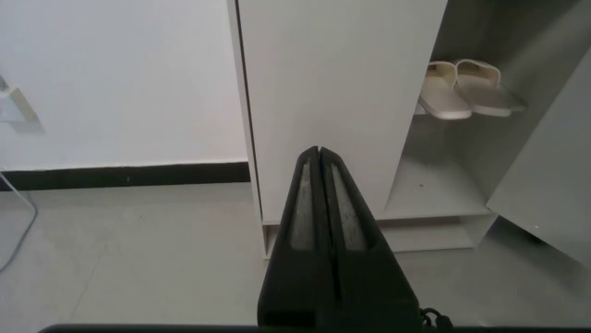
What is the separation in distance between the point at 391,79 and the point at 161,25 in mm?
454

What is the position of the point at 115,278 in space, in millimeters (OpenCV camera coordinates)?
(-380, 231, 649)

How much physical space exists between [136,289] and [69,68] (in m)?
0.477

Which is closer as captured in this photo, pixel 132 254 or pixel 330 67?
pixel 330 67

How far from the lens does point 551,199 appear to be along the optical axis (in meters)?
0.509

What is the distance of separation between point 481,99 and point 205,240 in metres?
0.629

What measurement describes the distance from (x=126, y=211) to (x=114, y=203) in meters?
0.046

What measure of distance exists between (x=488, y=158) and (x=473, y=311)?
1.015 feet

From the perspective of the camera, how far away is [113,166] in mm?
796

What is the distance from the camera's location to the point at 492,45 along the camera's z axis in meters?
0.600

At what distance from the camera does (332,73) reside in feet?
1.243

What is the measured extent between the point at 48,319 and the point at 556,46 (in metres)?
1.001

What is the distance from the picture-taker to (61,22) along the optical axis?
571mm

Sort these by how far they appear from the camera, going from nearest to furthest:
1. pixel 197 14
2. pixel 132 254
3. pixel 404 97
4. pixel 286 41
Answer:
pixel 286 41 → pixel 404 97 → pixel 197 14 → pixel 132 254

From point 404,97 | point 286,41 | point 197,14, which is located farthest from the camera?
point 197,14

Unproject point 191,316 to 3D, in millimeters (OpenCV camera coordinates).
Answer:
(-198, 284, 590)

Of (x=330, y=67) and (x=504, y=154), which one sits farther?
(x=504, y=154)

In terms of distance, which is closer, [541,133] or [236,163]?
[541,133]

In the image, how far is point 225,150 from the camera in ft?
2.571

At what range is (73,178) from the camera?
31.86 inches

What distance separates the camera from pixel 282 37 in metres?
0.342

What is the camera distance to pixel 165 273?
2.154 ft

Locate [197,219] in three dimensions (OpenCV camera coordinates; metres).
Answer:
(-0.240, 0.122, 0.759)
